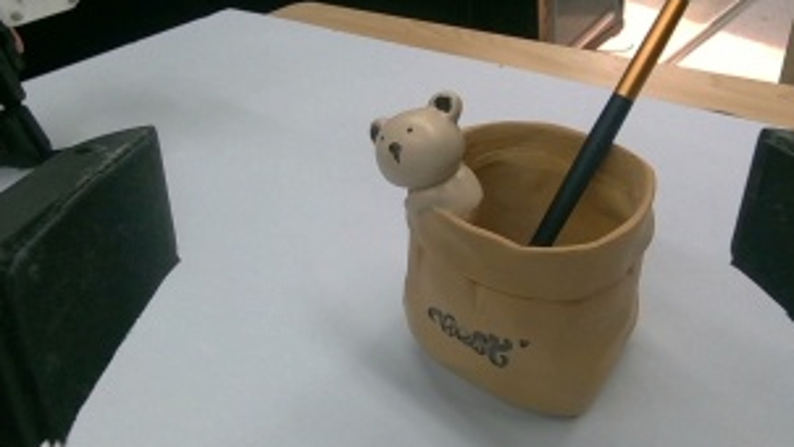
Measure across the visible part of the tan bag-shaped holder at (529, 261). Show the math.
Actual size ~ 9.4 cm
Edges: (485, 386), (571, 129)
Size in the image = sqrt((571 - 485)**2 + (386 - 129)**2) = 271 px
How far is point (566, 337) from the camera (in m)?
0.170
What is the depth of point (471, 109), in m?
0.393
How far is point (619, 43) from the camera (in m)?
2.084
